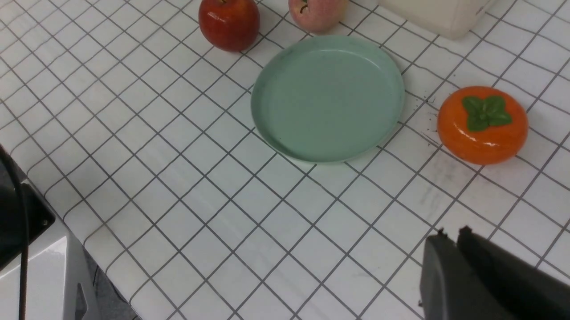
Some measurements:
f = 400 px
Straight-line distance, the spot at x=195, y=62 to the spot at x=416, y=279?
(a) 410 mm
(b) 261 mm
a
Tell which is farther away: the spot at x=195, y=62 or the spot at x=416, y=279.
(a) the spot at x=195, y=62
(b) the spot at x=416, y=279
a
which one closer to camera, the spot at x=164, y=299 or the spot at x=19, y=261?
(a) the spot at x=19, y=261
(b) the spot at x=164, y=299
b
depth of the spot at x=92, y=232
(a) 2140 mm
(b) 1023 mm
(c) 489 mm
c
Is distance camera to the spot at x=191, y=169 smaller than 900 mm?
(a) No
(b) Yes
b
